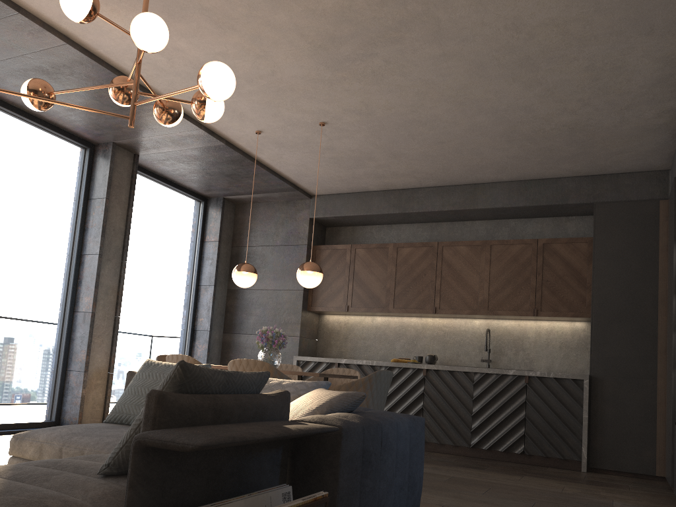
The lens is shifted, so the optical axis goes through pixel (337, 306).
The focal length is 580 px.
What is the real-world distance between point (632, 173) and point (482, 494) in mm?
3832

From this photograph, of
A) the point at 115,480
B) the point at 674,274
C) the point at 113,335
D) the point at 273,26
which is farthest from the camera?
the point at 113,335

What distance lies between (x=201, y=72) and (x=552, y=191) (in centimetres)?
457

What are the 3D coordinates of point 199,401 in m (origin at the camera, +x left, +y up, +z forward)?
(0.45, -0.30, 1.88)

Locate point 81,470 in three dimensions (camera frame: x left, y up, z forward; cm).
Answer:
(89, -57, 202)

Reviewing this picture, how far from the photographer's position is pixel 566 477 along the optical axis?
5.28 metres

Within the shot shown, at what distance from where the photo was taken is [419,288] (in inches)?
274

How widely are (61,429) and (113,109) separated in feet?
10.9

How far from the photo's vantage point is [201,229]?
7831mm

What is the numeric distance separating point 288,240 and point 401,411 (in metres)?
2.70

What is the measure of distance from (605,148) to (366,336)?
11.5 ft

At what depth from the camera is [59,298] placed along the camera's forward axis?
19.4ft

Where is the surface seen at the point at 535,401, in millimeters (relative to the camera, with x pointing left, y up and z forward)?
(-2042, -979, 6022)

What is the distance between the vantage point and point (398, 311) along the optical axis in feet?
23.0

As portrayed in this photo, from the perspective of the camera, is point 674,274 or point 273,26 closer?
point 273,26

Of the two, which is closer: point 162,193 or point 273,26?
point 273,26

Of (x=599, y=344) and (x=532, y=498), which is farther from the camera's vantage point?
(x=599, y=344)

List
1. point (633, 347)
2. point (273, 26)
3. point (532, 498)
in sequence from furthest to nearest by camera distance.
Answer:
1. point (633, 347)
2. point (532, 498)
3. point (273, 26)

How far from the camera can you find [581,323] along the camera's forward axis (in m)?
6.45

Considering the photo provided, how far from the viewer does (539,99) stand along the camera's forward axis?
463 centimetres

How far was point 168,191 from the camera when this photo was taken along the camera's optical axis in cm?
729

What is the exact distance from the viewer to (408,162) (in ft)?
20.3

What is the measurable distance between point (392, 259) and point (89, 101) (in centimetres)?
370
